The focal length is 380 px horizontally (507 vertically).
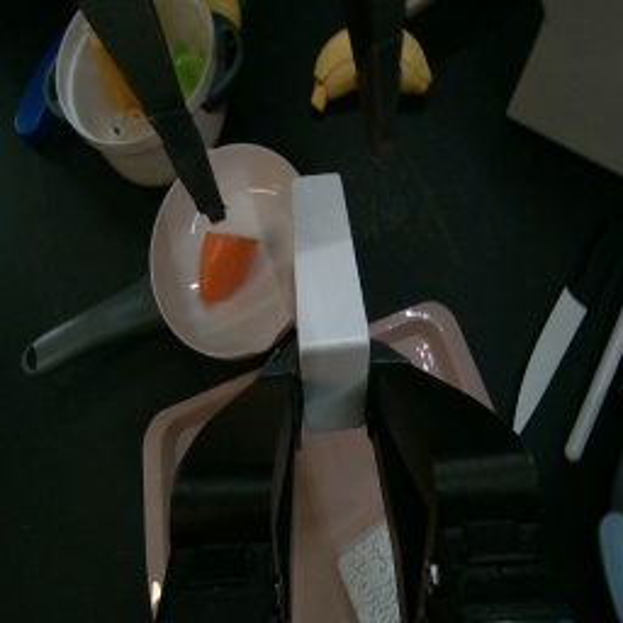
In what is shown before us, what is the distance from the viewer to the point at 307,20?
1.294 ft

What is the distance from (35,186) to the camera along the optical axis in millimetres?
372

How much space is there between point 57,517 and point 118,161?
0.696 feet

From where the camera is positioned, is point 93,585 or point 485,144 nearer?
point 93,585

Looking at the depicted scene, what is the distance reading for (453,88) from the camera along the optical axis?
13.78 inches

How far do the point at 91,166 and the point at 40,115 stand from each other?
0.206 ft

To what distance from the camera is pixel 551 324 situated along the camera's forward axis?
0.913 ft

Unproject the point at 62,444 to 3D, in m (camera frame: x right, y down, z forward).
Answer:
(-0.194, 0.077, 0.295)

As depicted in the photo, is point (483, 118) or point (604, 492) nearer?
point (604, 492)

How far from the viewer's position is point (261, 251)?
31.3cm

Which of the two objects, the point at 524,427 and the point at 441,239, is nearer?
the point at 524,427

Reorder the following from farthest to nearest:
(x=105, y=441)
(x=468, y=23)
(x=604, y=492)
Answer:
1. (x=468, y=23)
2. (x=105, y=441)
3. (x=604, y=492)

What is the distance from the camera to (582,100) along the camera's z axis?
0.287 meters

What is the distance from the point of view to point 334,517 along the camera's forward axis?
257mm

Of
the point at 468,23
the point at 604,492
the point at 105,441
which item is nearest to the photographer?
the point at 604,492

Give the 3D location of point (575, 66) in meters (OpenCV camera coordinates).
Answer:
(0.193, -0.134, 0.275)

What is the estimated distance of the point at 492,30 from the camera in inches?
14.35

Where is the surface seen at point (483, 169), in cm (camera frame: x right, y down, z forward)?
(14.6, -9.2, 32.3)

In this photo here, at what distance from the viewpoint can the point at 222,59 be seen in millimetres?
316

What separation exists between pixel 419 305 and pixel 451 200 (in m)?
0.083

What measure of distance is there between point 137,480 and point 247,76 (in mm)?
296

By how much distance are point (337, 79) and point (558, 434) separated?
275 mm

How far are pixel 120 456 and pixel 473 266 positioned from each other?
293mm
